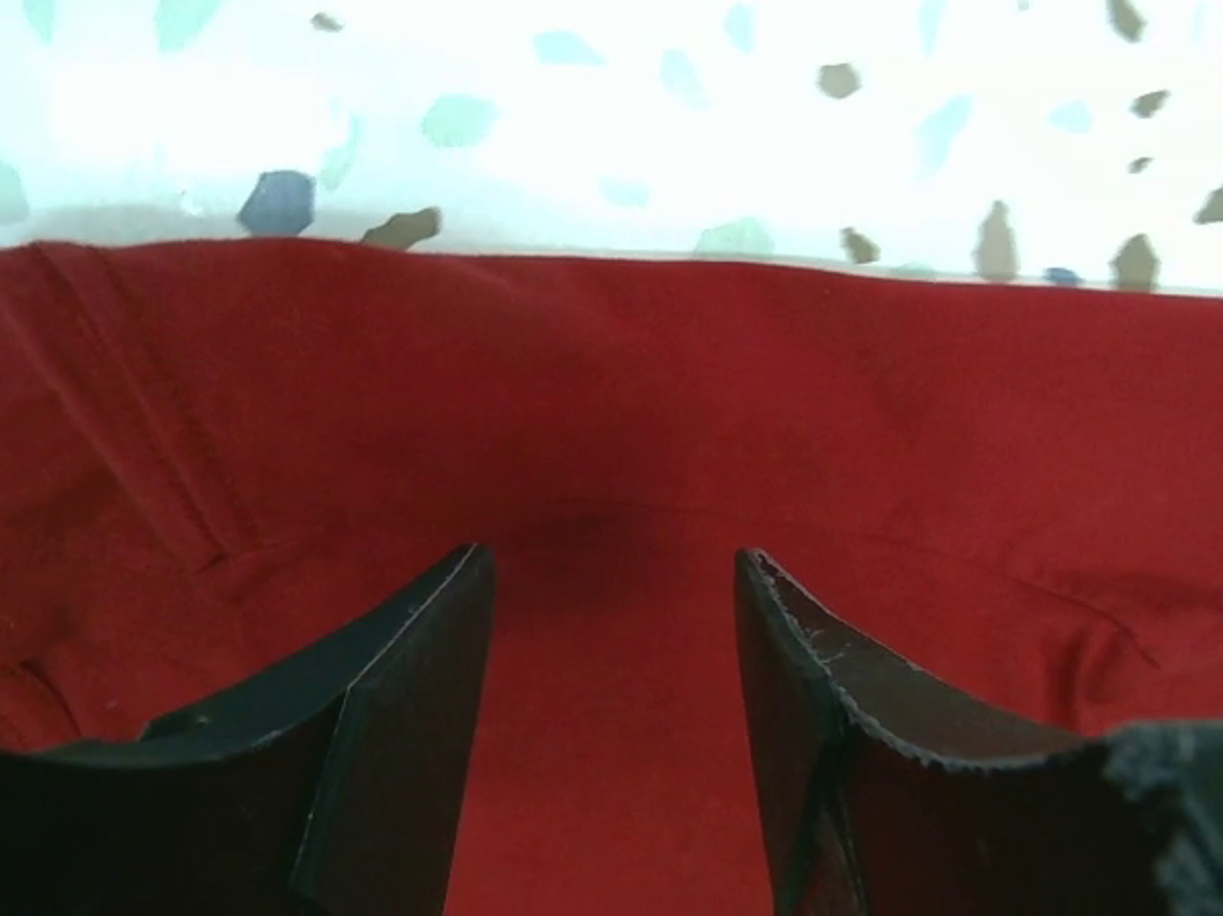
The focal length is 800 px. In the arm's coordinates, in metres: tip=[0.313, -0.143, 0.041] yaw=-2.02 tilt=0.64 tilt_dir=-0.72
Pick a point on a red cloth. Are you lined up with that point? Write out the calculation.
Red cloth: pixel (1035, 485)
Going straight down, the gripper lands at: (596, 527)
Offset right in the picture ~ 0.108 m
Offset up in the picture ~ 0.001 m
Picture right, in the arm's axes = (cos(yaw), sin(yaw)) = (cos(-2.02), sin(-2.02)) = (-0.434, -0.901)
Picture up, in the arm's axes = (-sin(yaw), cos(yaw)) = (0.901, -0.434)
Move = offset right * picture right + offset up * picture up = 0.108 * (-0.434, -0.901) + 0.001 * (0.901, -0.434) = (-0.046, -0.098) m
Goal = tip + move = (0.313, -0.143) + (-0.046, -0.098) = (0.267, -0.241) m
Length of the move = sqrt((-0.046)**2 + (-0.098)**2) = 0.108 m
Lined up (within 0.02 m)? 0.108 >= 0.02, so no
